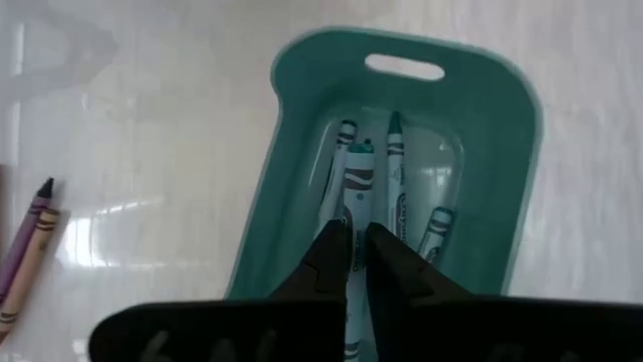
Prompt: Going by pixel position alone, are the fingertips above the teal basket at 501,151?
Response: No.

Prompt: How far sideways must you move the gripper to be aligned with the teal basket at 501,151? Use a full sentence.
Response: Measured left/right from the fingertips, the teal basket at 501,151 sits 6.0 cm to the right.

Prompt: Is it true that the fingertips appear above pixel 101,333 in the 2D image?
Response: Yes.

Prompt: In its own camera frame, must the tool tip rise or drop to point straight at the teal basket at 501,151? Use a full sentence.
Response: From the wrist cam's viewpoint, getting the tool on the teal basket at 501,151 means going up.

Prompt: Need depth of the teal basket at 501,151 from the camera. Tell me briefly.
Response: The teal basket at 501,151 sits 13.0 cm from the camera.

